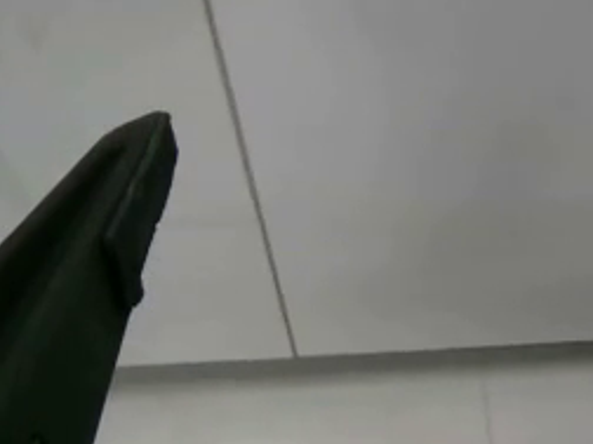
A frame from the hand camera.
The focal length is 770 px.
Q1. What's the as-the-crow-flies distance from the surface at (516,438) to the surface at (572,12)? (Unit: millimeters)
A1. Roughly 471 mm.

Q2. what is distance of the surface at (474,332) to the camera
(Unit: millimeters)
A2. Roughly 618 mm.

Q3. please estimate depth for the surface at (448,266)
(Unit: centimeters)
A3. Roughly 53.8 cm.

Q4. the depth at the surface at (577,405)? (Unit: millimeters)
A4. Roughly 713 mm.

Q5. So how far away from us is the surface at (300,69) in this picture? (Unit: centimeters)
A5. Roughly 39.4 cm.

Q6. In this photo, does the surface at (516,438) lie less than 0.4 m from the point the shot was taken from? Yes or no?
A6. No.

